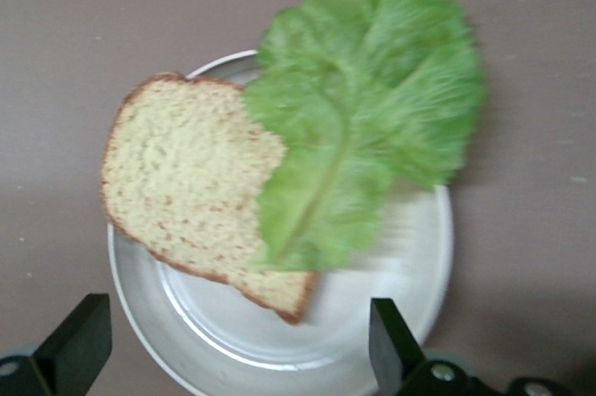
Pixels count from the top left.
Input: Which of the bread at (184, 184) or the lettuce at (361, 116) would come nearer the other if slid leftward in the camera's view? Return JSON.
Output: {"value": "the lettuce"}
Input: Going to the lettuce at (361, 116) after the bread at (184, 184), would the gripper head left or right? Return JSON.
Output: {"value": "right"}
